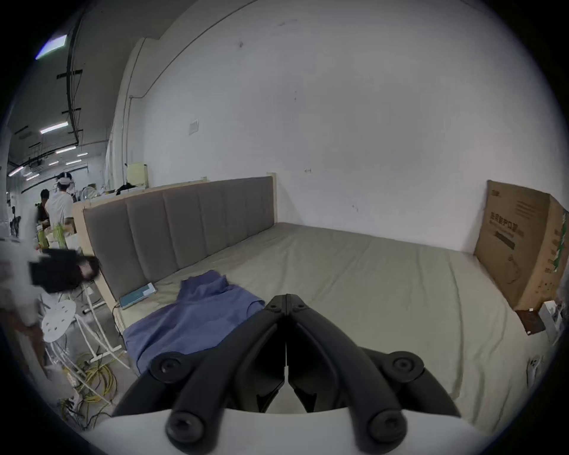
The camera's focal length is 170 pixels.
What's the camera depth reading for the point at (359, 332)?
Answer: 35.3 cm
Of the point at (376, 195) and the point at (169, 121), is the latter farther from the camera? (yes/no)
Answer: yes
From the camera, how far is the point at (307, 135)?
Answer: 101.7 cm
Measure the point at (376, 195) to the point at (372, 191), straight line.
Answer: 3.4 cm
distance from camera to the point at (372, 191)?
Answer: 92.5 cm
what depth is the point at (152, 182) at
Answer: 259.0 cm
